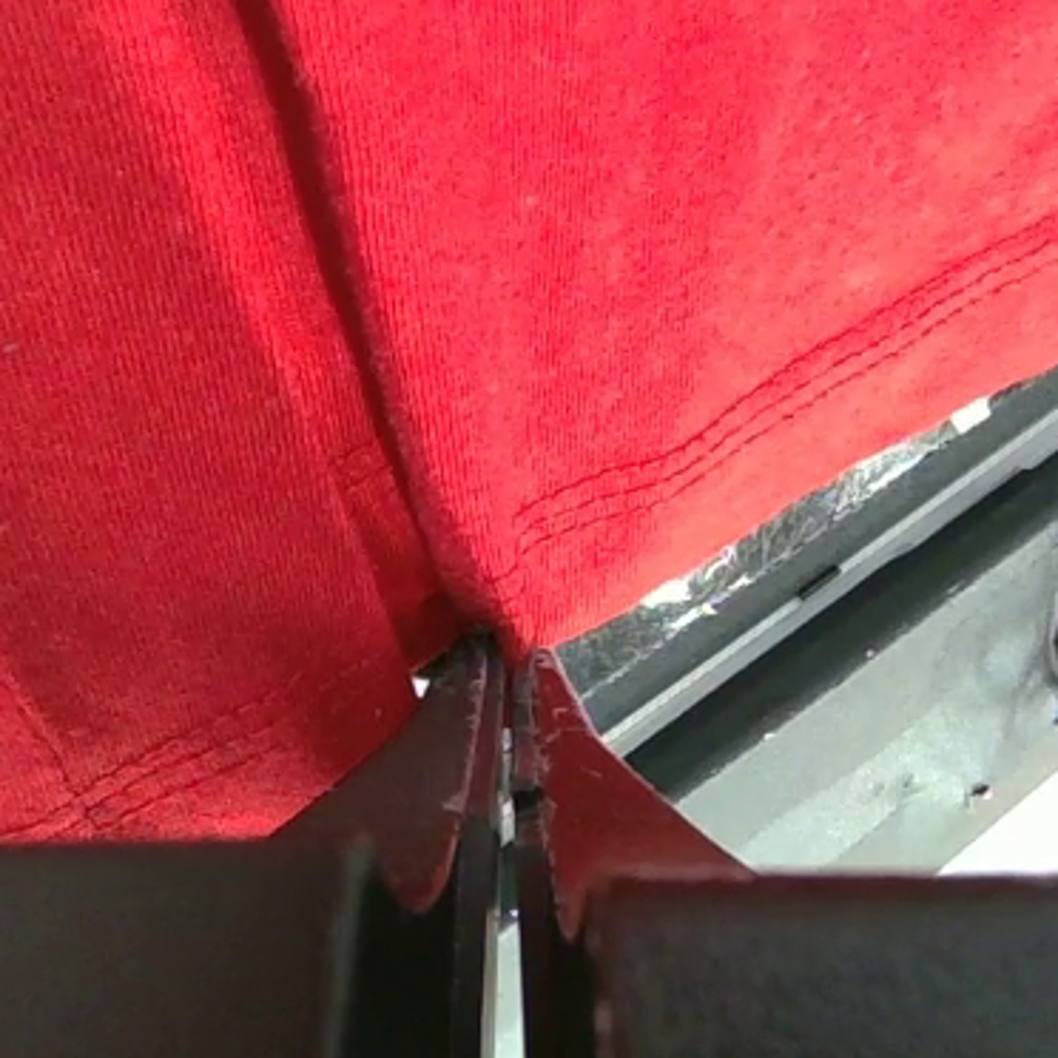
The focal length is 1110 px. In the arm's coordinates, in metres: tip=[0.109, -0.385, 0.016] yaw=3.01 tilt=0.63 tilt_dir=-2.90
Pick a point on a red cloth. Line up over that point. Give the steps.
Red cloth: pixel (194, 274)
Going straight down, the gripper lands at: (507, 674)
Error right in the image ≈ -0.033 m
Error up in the image ≈ 0.066 m
Image right, in the arm's axes = (cos(yaw), sin(yaw)) = (cos(3.01), sin(3.01)) = (-0.991, 0.131)
Image up, in the arm's axes = (-sin(yaw), cos(yaw)) = (-0.131, -0.991)
Move = error right × image right + error up × image up = -0.033 × (-0.991, 0.131) + 0.066 × (-0.131, -0.991) = (0.024, -0.070) m
Target = tip + move = (0.109, -0.385) + (0.024, -0.070) = (0.133, -0.455) m
Length of the move = √(0.024² + (-0.070)²) = 0.074 m
Already lined up (within 0.02 m)? 0.074 ≥ 0.02, so no
